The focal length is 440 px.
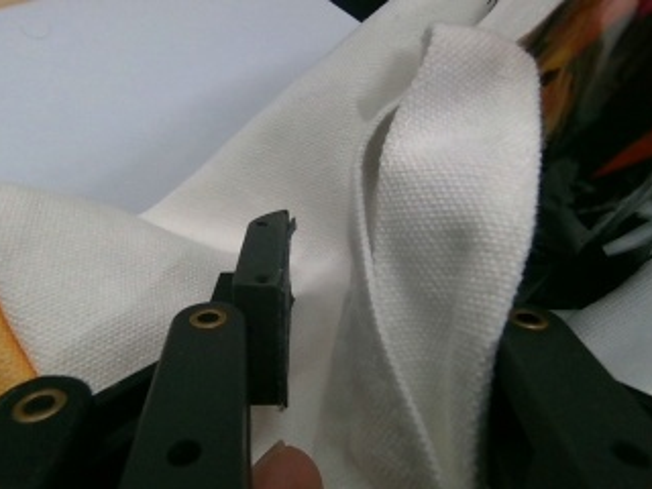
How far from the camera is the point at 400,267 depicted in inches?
3.09

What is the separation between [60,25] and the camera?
237 mm

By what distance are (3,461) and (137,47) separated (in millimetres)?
252

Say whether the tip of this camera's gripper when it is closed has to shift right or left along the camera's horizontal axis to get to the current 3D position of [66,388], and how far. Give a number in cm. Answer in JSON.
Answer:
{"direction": "left", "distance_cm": 3.7}

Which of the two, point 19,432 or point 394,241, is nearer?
point 19,432

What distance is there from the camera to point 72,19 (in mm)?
243

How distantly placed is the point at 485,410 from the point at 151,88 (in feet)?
0.760

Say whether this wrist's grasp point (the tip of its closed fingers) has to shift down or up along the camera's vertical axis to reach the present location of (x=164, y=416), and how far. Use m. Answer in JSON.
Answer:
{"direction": "down", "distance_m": 0.020}

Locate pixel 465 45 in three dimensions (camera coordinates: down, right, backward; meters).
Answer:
(-0.038, 0.026, -0.085)

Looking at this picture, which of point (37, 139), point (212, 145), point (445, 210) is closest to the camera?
point (445, 210)

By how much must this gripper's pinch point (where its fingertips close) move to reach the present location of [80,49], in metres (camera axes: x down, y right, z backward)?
(-0.109, -0.136, -0.120)

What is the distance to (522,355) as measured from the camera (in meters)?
0.066

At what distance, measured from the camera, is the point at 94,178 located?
0.192 meters

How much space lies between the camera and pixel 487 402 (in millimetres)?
70

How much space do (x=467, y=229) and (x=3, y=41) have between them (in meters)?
0.261

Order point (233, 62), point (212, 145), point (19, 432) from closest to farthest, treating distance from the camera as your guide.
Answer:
point (19, 432), point (212, 145), point (233, 62)

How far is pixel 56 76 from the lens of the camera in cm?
21.6

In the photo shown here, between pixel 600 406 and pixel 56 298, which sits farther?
pixel 56 298

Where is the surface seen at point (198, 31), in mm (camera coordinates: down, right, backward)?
(-136, -81, -276)

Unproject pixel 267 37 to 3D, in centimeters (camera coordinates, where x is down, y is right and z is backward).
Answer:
(-14.1, -4.0, -29.8)

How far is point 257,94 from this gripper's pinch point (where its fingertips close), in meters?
0.178

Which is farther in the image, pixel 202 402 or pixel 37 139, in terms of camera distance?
pixel 37 139

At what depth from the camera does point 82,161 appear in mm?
194

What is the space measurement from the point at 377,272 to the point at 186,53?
23.5cm

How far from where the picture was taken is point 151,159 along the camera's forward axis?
0.682 ft
